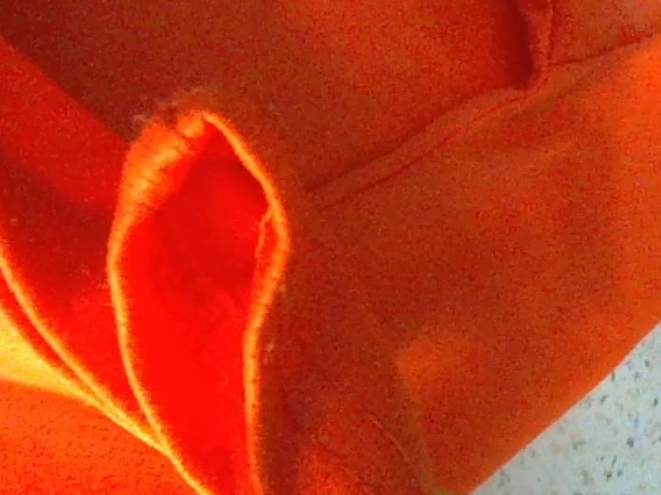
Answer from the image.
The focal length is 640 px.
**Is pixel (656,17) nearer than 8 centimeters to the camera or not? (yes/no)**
No

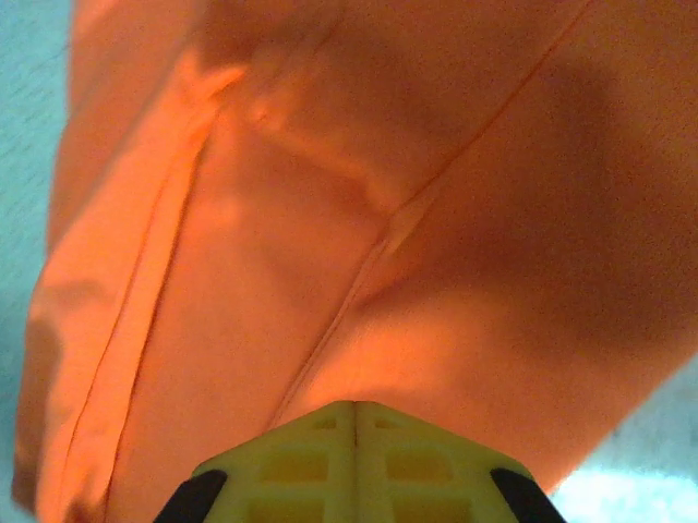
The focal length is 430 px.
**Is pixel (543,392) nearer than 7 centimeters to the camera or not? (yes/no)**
No

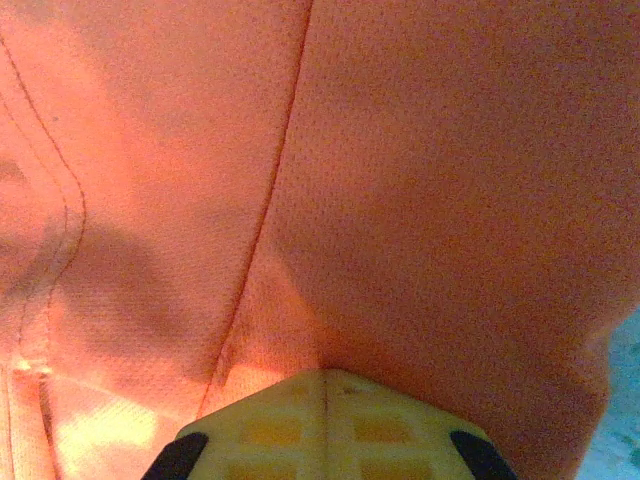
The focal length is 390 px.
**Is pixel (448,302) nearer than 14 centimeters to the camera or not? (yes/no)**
Yes

